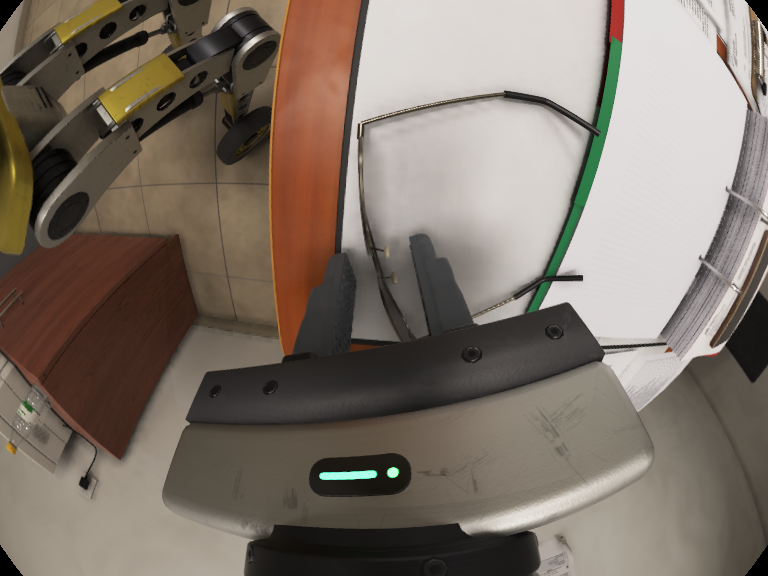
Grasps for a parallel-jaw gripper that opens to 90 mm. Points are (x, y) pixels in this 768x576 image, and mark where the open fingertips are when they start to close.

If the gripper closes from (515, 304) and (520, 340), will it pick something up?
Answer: No

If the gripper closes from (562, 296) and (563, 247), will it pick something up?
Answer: Yes

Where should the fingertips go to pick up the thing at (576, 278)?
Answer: [[560, 259], [563, 288]]

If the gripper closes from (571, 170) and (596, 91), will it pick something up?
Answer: Yes

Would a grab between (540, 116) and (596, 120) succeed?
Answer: No

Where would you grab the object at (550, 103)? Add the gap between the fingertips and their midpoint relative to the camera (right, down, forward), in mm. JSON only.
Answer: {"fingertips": [[559, 136], [578, 98]], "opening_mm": 26, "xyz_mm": [99, -91, 106]}

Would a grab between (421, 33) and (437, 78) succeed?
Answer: No

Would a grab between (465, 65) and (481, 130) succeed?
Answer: Yes

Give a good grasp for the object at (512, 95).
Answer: [[446, 78], [458, 125]]

